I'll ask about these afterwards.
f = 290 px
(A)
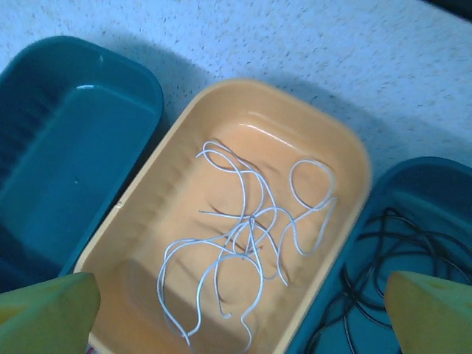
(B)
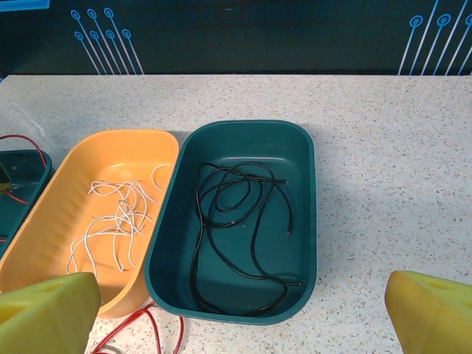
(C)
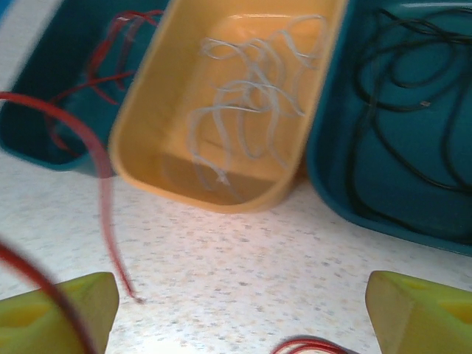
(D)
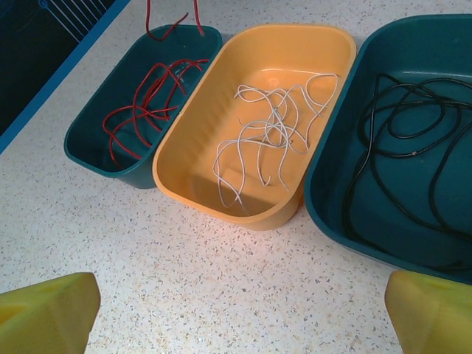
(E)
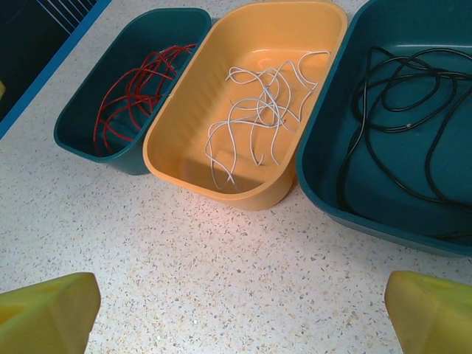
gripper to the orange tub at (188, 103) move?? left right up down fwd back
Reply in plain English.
In the tool frame, the orange tub at (188, 103) is offset from the fingertips by 0.061 m left, 0.001 m up and 0.281 m forward.
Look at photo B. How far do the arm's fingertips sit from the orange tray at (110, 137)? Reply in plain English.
Measured from the fingertips, the orange tray at (110, 137) is 0.384 m away.
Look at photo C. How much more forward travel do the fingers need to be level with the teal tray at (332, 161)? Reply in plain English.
The along-axis distance from the fingertips to the teal tray at (332, 161) works out to 0.162 m.
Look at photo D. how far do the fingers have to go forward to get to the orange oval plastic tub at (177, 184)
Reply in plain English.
The approach depth from the fingertips to the orange oval plastic tub at (177, 184) is about 0.229 m.
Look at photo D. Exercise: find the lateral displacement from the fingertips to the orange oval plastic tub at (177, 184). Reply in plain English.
The horizontal offset in the image from the tool tip to the orange oval plastic tub at (177, 184) is 0.071 m left.
